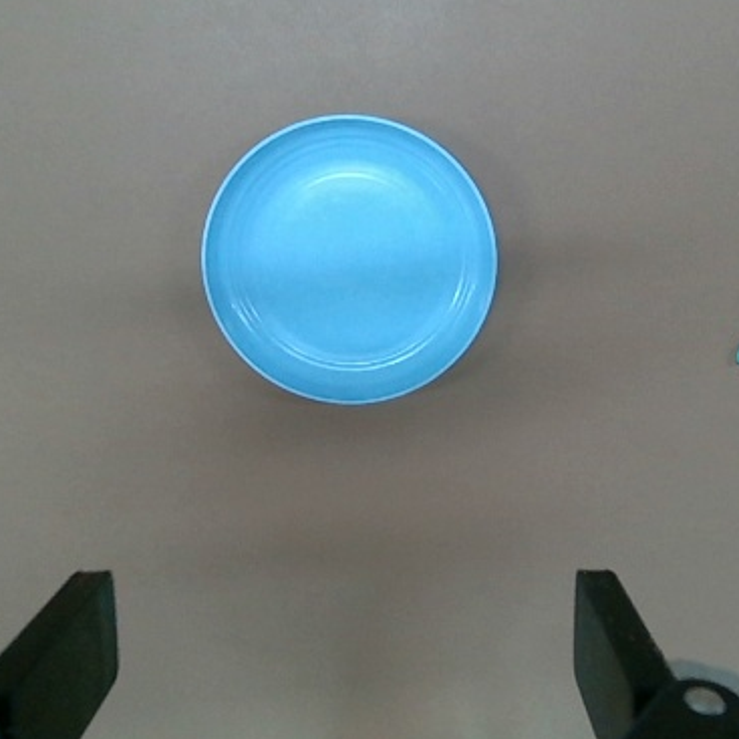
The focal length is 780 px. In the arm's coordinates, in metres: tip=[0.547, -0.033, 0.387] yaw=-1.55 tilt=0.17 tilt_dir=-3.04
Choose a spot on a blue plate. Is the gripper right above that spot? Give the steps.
Blue plate: at (349, 258)
Going straight down, the gripper lands at: (373, 240)
Offset right in the image ≈ -0.017 m
Offset up in the image ≈ -0.013 m
Image right, in the arm's axes = (cos(yaw), sin(yaw)) = (cos(-1.55), sin(-1.55)) = (0.021, -1.000)
Image up, in the arm's axes = (-sin(yaw), cos(yaw)) = (1.000, 0.021)
Move = offset right * image right + offset up * image up = -0.017 * (0.021, -1.000) + (-0.013) * (1.000, 0.021) = (-0.013, 0.017) m
Target = tip + move = (0.547, -0.033) + (-0.013, 0.017) = (0.534, -0.016) m
Distance to move = sqrt((-0.013)^2 + 0.017^2) = 0.021 m
Lined up (within 0.02 m)? 0.021 >= 0.02, so no
